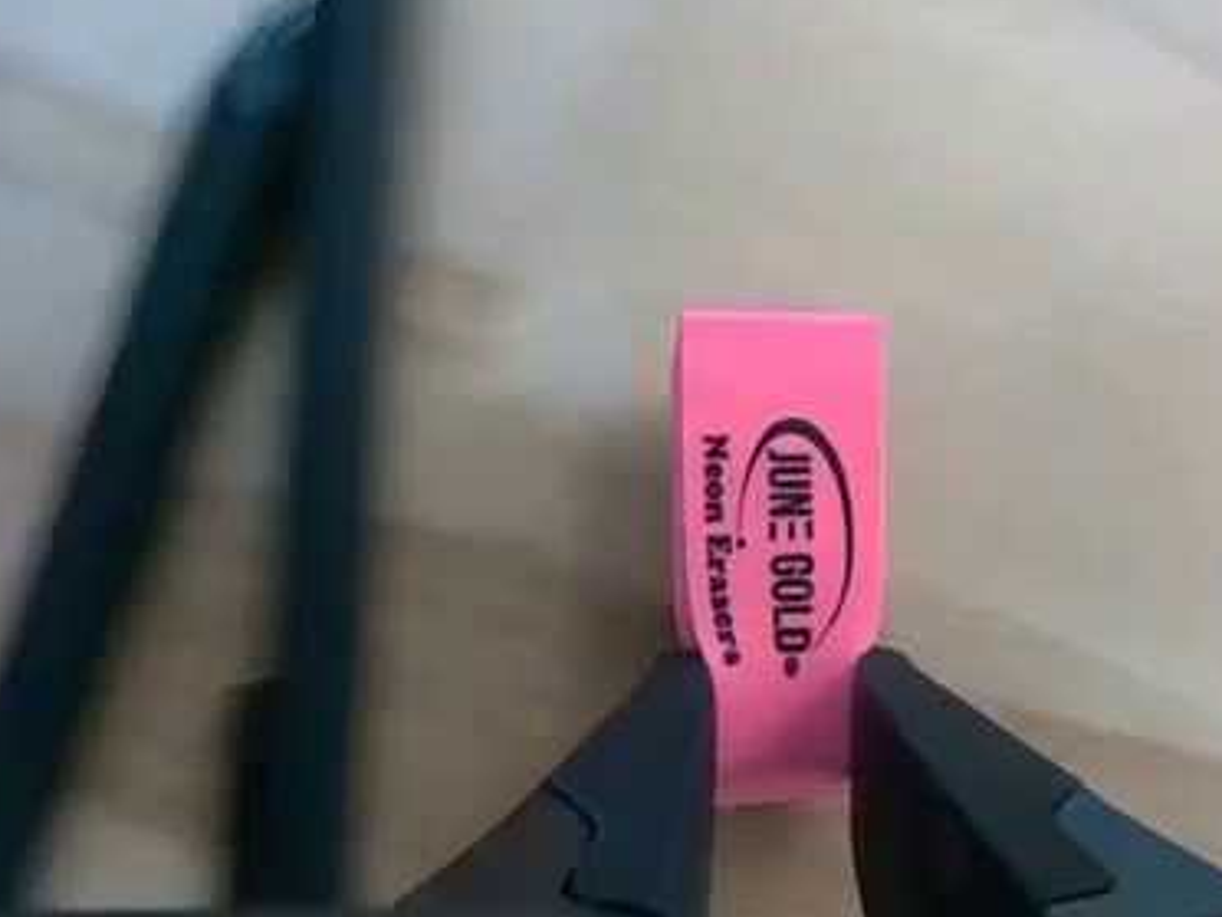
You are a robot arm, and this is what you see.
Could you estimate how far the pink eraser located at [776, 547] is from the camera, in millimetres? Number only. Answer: 99
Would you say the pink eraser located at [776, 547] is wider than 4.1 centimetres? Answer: No.
